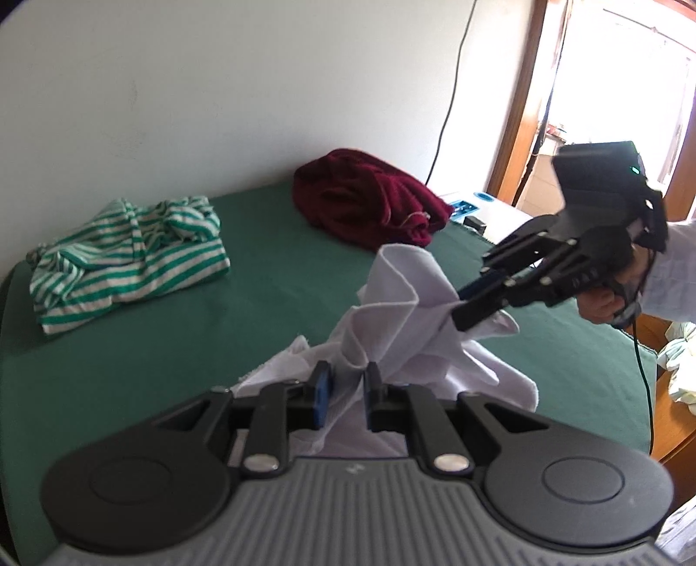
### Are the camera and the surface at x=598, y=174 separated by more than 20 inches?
nope

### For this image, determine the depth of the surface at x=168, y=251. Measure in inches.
13.3

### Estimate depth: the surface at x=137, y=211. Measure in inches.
13.7

